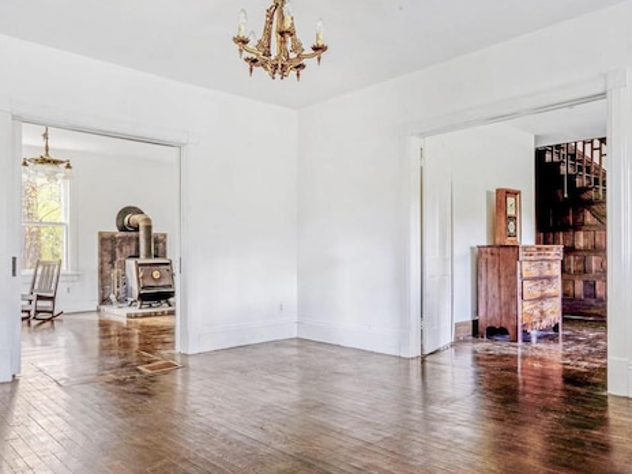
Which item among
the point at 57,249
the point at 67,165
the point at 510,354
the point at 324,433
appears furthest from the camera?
the point at 57,249

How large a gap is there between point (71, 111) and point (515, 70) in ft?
12.4

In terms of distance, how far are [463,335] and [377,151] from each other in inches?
98.3

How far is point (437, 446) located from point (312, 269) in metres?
3.47

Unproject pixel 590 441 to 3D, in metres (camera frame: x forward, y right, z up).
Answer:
(2.71, 1.45, -1.08)

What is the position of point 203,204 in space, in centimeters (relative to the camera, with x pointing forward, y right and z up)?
(529, -118, 34)

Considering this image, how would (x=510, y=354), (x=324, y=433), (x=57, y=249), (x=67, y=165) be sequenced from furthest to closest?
(x=57, y=249) → (x=67, y=165) → (x=510, y=354) → (x=324, y=433)

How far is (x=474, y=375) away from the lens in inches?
166

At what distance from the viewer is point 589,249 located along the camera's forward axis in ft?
25.7

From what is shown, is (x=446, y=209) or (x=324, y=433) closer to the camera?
(x=324, y=433)

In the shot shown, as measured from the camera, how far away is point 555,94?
394 cm

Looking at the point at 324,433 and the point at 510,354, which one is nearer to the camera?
the point at 324,433

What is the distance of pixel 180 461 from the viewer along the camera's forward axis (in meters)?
2.44

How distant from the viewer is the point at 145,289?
27.4ft

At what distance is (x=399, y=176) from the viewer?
5.10m

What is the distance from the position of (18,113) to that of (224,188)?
2.07m

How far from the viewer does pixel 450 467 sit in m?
2.37

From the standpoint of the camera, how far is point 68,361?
4.66 metres

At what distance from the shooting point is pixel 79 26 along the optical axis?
12.7ft

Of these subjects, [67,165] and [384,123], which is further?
[67,165]

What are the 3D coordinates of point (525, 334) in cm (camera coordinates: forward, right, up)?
(614, 250, -117)

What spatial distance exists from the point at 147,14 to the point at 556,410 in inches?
154

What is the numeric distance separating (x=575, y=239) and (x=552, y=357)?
11.9 ft
